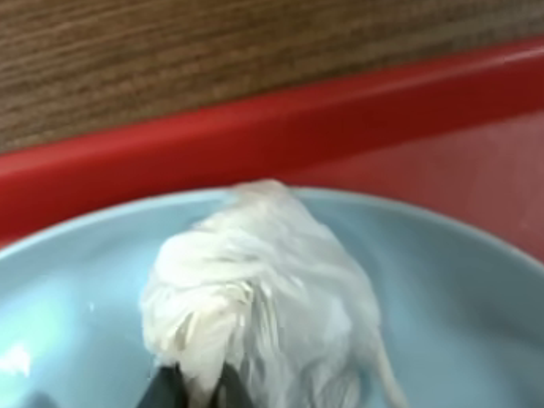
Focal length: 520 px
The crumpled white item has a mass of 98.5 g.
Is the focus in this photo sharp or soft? The focus is soft, so the photo looks somewhat blurry.
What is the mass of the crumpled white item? The crumpled white item has a mass of 98.5 g.
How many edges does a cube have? Twelve edges
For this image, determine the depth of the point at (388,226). 10.0 centimeters.
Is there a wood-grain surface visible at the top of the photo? Yes, a brown wood-grain surface is visible at the top.
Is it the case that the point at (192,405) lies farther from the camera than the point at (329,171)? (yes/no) No.
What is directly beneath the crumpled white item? A light blue plate
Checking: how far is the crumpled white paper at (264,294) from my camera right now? 9.2 centimeters.
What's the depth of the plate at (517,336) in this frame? 10.7 centimeters.
